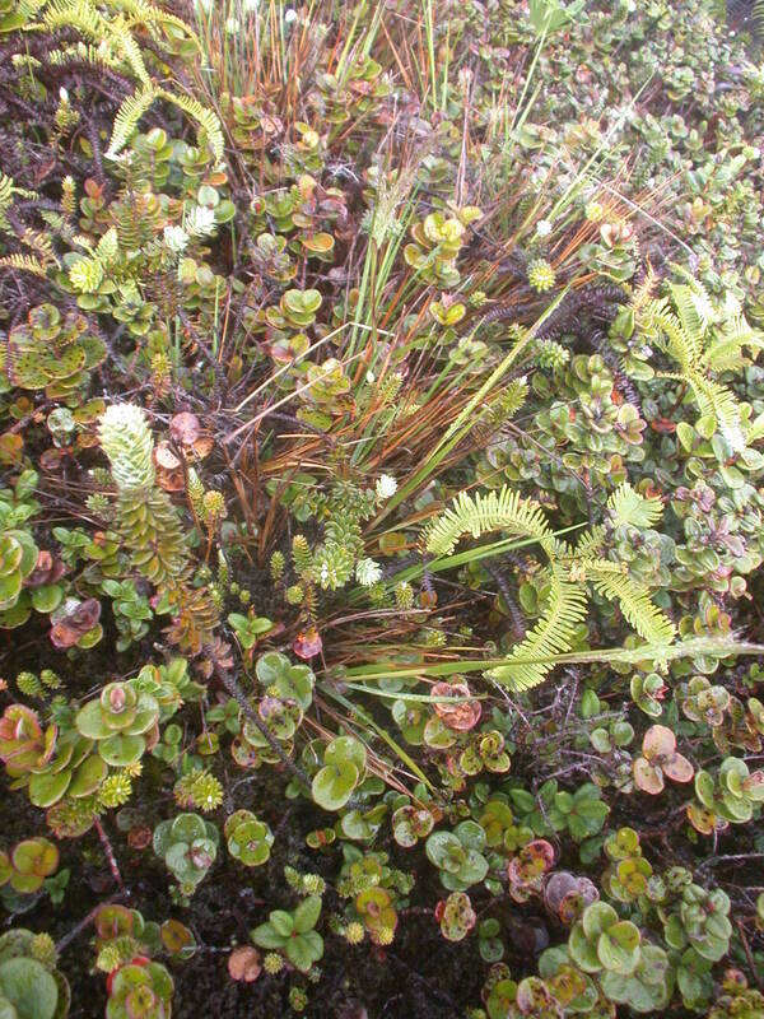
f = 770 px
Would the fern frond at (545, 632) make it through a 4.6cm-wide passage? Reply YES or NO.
YES
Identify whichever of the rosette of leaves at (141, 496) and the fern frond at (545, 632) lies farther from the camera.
The fern frond
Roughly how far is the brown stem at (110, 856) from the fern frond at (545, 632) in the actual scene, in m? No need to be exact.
0.25m
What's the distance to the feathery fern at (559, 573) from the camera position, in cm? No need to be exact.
44cm
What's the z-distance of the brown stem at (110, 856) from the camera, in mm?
368mm
